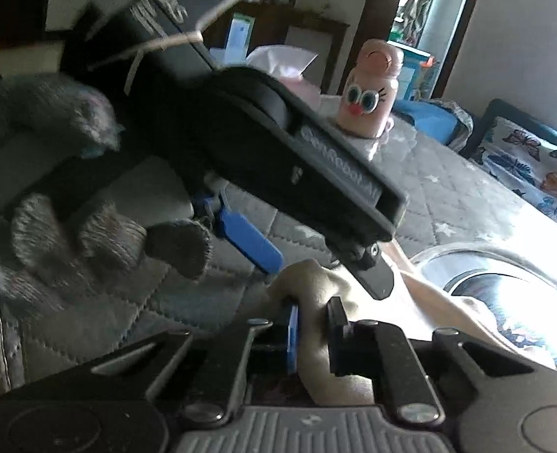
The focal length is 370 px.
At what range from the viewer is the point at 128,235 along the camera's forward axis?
0.420 feet

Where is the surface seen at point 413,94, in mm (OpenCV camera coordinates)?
(1449, -1433, 3611)

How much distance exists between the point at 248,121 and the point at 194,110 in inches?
0.81

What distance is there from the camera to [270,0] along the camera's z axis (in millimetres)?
2758

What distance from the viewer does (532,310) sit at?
286 millimetres

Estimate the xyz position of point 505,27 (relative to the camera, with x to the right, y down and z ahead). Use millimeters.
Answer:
(1272, -1142, 1566)

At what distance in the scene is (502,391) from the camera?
5.5cm

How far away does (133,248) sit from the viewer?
0.130 meters

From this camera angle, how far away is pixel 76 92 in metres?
0.101

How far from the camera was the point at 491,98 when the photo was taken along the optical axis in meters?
1.741

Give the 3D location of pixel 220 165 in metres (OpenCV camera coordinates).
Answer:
(-0.021, -0.022, 0.130)

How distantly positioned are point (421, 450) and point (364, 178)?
0.329 feet

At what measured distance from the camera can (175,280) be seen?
0.776 ft

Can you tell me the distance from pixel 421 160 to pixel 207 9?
0.496 meters

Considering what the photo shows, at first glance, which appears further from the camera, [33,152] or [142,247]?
[142,247]

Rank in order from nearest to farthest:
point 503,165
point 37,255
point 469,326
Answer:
1. point 37,255
2. point 469,326
3. point 503,165

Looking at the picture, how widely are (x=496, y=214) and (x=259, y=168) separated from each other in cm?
44.6

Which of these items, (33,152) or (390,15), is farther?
(390,15)

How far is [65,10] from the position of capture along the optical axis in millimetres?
3344

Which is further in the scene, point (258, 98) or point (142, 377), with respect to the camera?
point (258, 98)

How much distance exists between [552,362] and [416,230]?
0.193 metres

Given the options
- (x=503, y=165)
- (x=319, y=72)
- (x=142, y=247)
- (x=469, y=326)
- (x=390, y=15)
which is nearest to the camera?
(x=142, y=247)

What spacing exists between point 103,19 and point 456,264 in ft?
1.144
